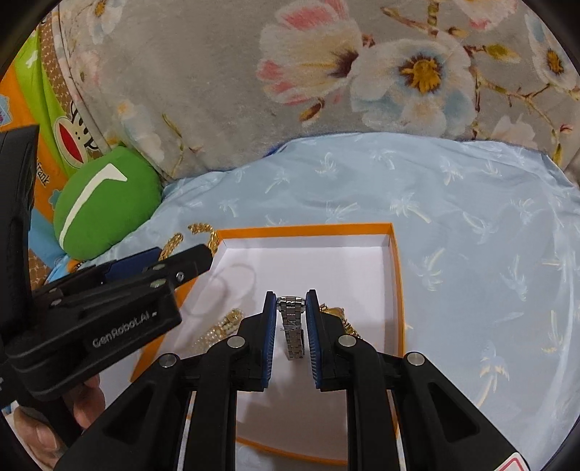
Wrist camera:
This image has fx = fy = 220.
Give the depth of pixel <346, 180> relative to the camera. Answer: 11.5 inches
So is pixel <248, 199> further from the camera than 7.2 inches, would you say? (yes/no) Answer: yes
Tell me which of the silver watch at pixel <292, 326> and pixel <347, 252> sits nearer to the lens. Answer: the silver watch at pixel <292, 326>
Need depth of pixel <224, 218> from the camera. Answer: 13.2 inches
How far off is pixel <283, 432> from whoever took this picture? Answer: 4.6 inches
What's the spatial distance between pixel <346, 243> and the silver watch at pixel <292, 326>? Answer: 5.2 inches
